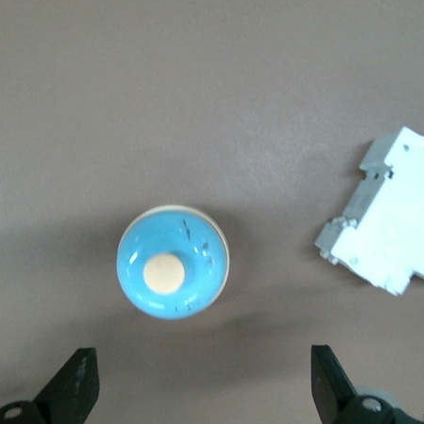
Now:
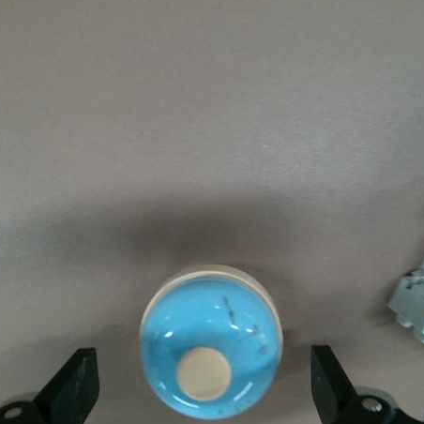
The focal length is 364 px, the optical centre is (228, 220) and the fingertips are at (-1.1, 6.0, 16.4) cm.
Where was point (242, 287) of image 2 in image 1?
[199, 217]
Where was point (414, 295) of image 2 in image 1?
[330, 231]
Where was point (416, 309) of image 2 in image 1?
[330, 239]
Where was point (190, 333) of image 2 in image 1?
[155, 244]
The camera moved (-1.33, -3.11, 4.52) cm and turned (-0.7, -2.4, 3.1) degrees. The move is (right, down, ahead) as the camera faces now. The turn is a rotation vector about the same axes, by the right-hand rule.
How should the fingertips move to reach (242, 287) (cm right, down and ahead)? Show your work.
In image 1: (199, 217)
Lens distortion: small
With the camera's turn undone = (199, 217) rotated by (0.7, 2.4, -3.1) degrees = (214, 214)
Parallax in y = 214 - 287 = -73 px
Pixels from centre = 214 - 220 = -6 px
Depth = (focal length * move down - pixels from centre * move ahead) / parallax = (364 * (-3.11) - (-6) * 4.52) / (-73) = (-1132.04 - (-27.12)) / (-73) = -1104.92 / (-73) = 15.1 cm
Right of the camera = (x - centre x) * depth / focal length = (242 - 228) * 15.1 / 364 = 0.6 cm
Down from the camera = (y - centre y) * depth / focal length = (287 - 220) * 15.1 / 364 = 2.8 cm
From the fingertips = (right, down, depth) - fingertips = (0.6, 2.8, 15.1) - (-1.1, 6.0, 16.4) = (1.7, -3.2, -1.3) cm
Between the fingers? no
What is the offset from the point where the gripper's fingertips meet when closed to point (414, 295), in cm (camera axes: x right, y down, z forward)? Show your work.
In image 1: (330, 231)
Lens distortion: small
With the camera's turn undone = (330, 231) rotated by (0.7, 2.4, -3.1) degrees = (347, 221)
Parallax in y = 221 - 295 = -74 px
Pixels from centre = 221 - 220 = 1 px
Depth = (focal length * move down - pixels from centre * move ahead) / parallax = (364 * (-3.11) - 1 * 4.52) / (-74) = (-1132.04 - 4.52) / (-74) = -1136.56 / (-74) = 15.4 cm
Right of the camera = (x - centre x) * depth / focal length = (414 - 228) * 15.4 / 364 = 7.9 cm
Down from the camera = (y - centre y) * depth / focal length = (295 - 220) * 15.4 / 364 = 3.2 cm
From the fingertips = (right, down, depth) - fingertips = (7.9, 3.2, 15.4) - (-1.1, 6.0, 16.4) = (9.0, -2.8, -1.0) cm
Between the fingers? no
